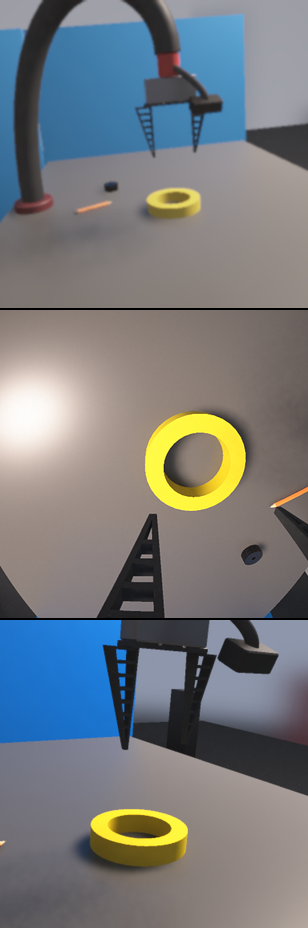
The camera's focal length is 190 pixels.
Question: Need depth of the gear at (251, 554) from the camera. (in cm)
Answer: 27.8 centimetres

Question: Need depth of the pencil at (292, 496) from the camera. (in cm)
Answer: 25.1 centimetres

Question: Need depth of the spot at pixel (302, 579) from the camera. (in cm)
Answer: 164.6 centimetres

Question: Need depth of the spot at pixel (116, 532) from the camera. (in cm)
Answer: 26.8 centimetres

